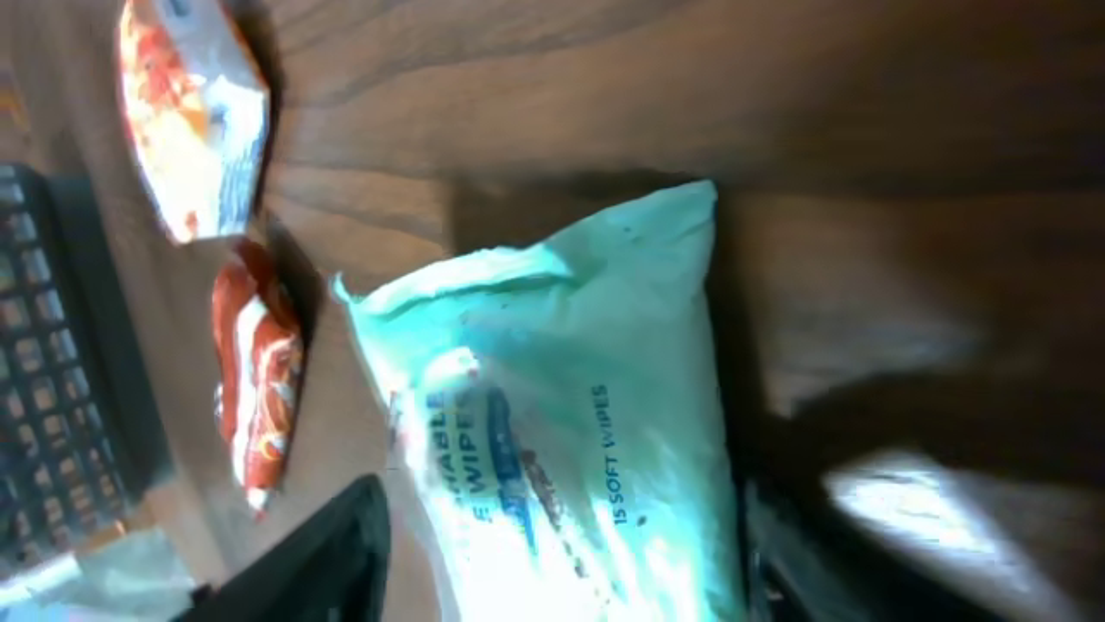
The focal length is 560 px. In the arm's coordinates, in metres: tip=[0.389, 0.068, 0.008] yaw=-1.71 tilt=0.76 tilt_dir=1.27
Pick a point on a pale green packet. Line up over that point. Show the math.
Pale green packet: at (539, 344)
Spot straight below the gripper: (546, 514)
Offset right in the picture ≈ 0.001 m
Offset up in the picture ≈ 0.031 m
Picture right, in the arm's axes = (cos(yaw), sin(yaw)) = (cos(-1.71), sin(-1.71)) = (-0.139, -0.990)
Picture up, in the arm's axes = (-sin(yaw), cos(yaw)) = (0.990, -0.139)
Move = offset right × picture right + offset up × picture up = 0.001 × (-0.139, -0.990) + 0.031 × (0.990, -0.139) = (0.031, -0.005) m
Target = tip + move = (0.389, 0.068) + (0.031, -0.005) = (0.420, 0.063) m
Distance to move = √(0.031² + (-0.005)²) = 0.031 m
Lined up before the move (within 0.02 m)? 0.031 ≥ 0.02, so no
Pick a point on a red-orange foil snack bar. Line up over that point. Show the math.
Red-orange foil snack bar: at (259, 344)
Spot straight below the gripper: (546, 514)
Offset right in the picture ≈ -0.154 m
Offset up in the picture ≈ -0.016 m (as if seen from straight overhead; perspective puts the point's pixel above the landing spot)
Picture right, in the arm's axes = (cos(yaw), sin(yaw)) = (cos(-1.71), sin(-1.71)) = (-0.139, -0.990)
Picture up, in the arm's axes = (-sin(yaw), cos(yaw)) = (0.990, -0.139)
Move = offset right × picture right + offset up × picture up = -0.154 × (-0.139, -0.990) + (-0.016) × (0.990, -0.139) = (0.006, 0.155) m
Target = tip + move = (0.389, 0.068) + (0.006, 0.155) = (0.395, 0.223) m
Distance to move = √(0.006² + 0.155²) = 0.155 m
Lined up before the move (within 0.02 m)? 0.155 ≥ 0.02, so no
